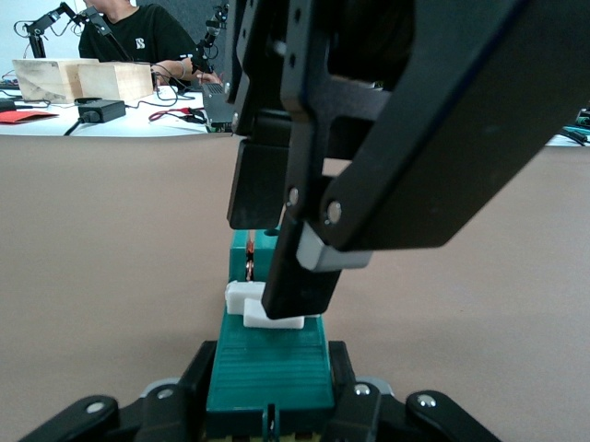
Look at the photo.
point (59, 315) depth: 0.19 m
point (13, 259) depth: 0.24 m
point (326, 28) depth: 0.09 m
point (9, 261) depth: 0.24 m
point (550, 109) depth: 0.07 m
